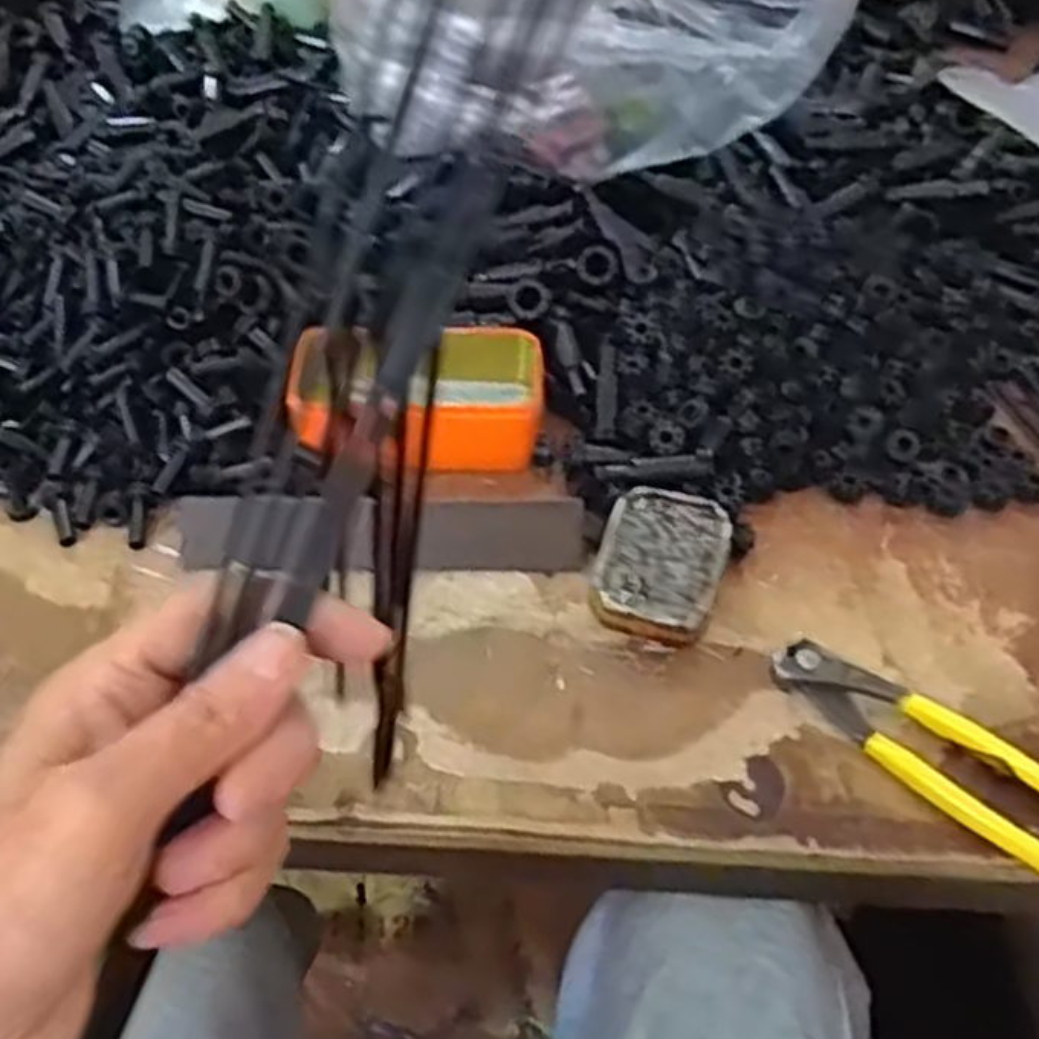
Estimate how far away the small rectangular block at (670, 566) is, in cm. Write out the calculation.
Endpoints: (683, 493), (636, 636)
True span ~ 8.0 cm
Span in the image = sqrt((683 - 636)**2 + (636 - 493)**2) = 151 px
Focal length ~ 1080 px
Distance = focal length * true span / span in the image = 1080 * 8.0 / 151 = 57.2 cm
